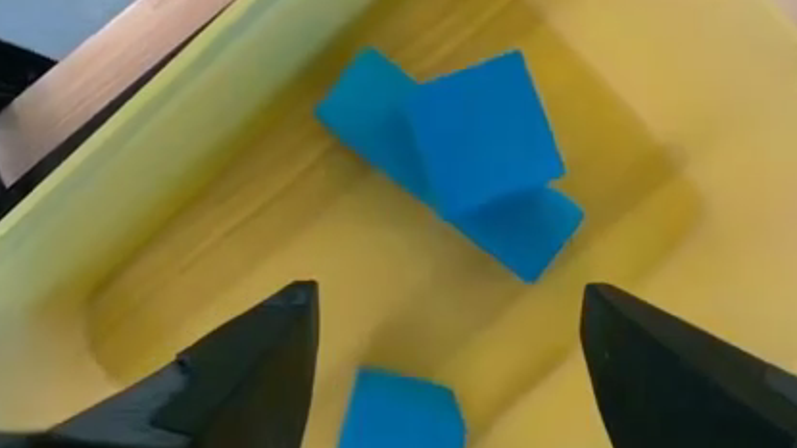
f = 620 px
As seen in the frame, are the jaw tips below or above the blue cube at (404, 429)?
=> above
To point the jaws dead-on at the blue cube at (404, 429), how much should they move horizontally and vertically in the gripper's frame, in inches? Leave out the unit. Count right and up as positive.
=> (-0.4, -1.9)
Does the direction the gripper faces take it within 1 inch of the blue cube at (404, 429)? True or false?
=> false
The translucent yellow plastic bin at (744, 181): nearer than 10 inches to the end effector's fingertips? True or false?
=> true
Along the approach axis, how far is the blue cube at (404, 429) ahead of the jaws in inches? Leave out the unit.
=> 1.1
